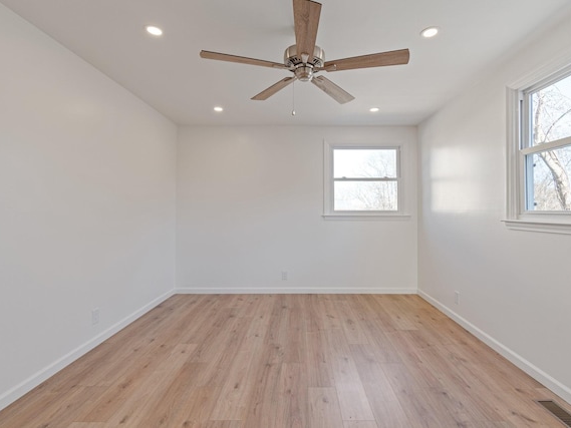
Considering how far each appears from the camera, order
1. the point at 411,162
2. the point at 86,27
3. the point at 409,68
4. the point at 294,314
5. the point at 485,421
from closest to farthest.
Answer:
1. the point at 485,421
2. the point at 86,27
3. the point at 409,68
4. the point at 294,314
5. the point at 411,162

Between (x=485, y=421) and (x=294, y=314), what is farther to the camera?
(x=294, y=314)

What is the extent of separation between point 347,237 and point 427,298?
1321 millimetres

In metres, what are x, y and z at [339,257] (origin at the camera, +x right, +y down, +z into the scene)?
(0.81, 0.64, 3.91)

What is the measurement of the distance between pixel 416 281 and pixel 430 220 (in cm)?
98

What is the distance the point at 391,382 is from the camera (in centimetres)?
186

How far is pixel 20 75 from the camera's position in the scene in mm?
1817

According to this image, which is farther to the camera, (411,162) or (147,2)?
(411,162)

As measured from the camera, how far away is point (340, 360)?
84.8 inches

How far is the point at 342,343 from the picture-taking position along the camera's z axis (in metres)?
2.43

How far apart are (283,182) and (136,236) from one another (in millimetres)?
1998

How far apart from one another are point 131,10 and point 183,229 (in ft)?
9.15

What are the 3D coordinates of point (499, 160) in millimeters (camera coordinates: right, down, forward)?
(1850, -459, 2234)

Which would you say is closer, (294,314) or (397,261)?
(294,314)

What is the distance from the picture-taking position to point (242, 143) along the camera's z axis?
13.0 ft

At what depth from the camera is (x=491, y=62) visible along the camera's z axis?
218 centimetres

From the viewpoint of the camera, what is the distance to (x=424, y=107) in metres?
3.18

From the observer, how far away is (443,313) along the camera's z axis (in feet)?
10.1

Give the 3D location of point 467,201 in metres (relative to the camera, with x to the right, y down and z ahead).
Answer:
(1.89, -0.13, 2.69)

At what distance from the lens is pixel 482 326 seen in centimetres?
242

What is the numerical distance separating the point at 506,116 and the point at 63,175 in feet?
11.8

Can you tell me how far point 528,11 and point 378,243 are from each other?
9.31ft

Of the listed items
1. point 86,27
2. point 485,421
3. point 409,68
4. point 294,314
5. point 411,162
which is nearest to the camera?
point 485,421
